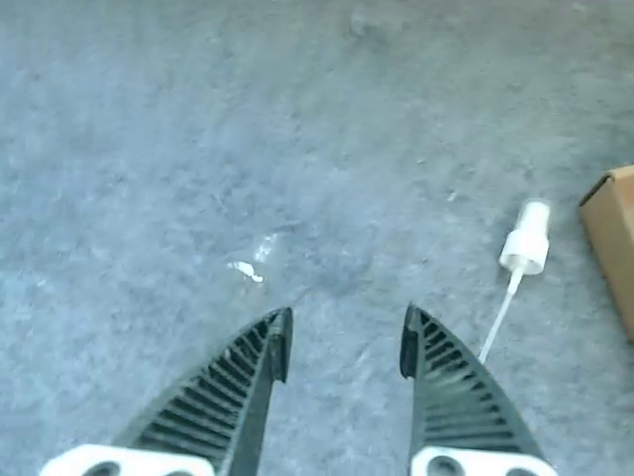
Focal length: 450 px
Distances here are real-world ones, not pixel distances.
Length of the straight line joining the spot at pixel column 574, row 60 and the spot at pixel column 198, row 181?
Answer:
Roughly 27.5 centimetres
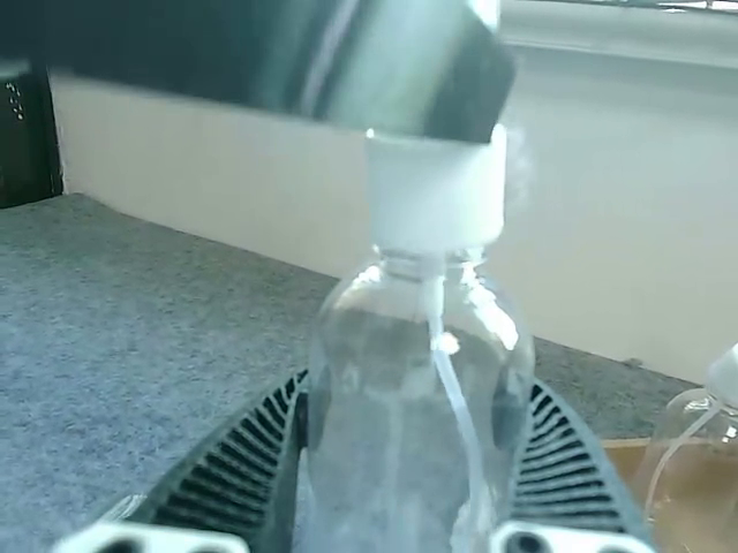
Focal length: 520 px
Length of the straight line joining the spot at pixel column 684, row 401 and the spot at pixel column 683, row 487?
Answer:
Roughly 9.3 centimetres
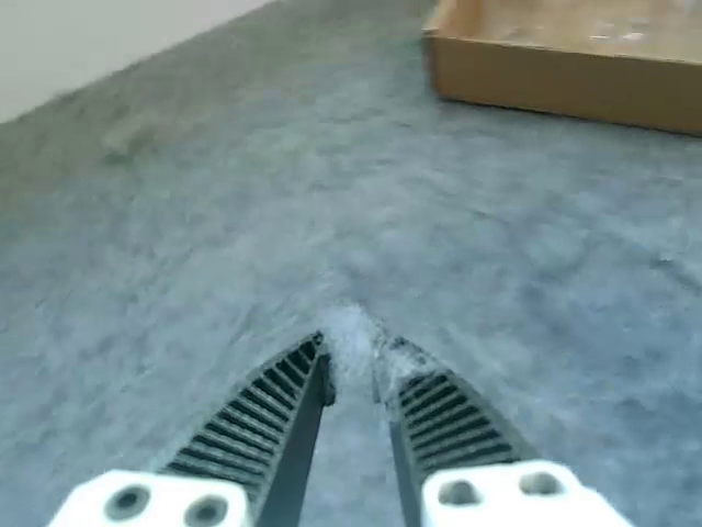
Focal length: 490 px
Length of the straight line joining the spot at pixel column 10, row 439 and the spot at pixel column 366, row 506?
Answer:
Roughly 16.2 centimetres
